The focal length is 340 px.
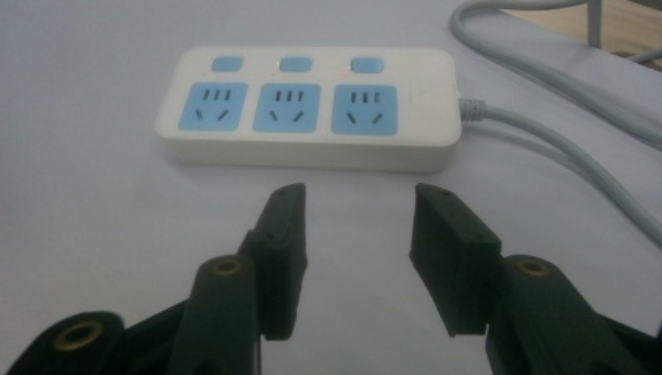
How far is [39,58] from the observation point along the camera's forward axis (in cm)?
25.5

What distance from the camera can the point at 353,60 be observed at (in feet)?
0.657

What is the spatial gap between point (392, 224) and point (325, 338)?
0.221 ft

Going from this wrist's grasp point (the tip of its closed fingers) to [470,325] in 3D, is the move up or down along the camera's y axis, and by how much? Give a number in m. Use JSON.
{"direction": "down", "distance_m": 0.023}

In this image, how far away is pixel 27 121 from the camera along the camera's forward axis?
22.9cm

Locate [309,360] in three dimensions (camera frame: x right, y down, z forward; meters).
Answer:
(-0.009, 0.080, 0.157)

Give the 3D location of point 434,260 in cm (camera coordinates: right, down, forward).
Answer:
(2.7, 1.8, 8.6)

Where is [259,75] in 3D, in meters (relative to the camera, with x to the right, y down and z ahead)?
(-0.041, -0.066, 0.198)

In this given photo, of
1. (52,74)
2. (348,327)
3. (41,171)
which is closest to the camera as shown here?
(348,327)

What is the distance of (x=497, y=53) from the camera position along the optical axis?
0.232 metres

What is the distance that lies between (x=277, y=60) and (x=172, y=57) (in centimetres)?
9.9

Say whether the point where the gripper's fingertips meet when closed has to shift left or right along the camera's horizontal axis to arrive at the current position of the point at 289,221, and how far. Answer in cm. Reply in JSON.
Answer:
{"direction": "left", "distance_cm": 1.9}

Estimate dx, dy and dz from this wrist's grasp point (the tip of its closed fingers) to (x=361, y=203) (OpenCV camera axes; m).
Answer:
(0.009, 0.000, 0.078)

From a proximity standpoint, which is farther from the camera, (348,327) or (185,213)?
(185,213)

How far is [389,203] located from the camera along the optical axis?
0.622 ft

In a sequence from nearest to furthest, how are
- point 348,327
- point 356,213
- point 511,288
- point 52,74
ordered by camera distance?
point 511,288 → point 348,327 → point 356,213 → point 52,74

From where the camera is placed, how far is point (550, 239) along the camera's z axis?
176 mm

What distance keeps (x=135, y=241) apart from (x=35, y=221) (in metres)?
0.064

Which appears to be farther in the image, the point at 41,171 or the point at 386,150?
the point at 41,171

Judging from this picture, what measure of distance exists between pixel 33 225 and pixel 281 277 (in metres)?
0.200

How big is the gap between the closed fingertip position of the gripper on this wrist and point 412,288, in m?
0.077

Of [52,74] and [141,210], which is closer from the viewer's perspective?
[141,210]

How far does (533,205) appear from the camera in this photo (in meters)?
0.185

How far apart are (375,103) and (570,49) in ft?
0.530

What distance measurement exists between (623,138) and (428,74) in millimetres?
126

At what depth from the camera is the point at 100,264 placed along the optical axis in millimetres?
182

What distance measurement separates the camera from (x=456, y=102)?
18.3cm
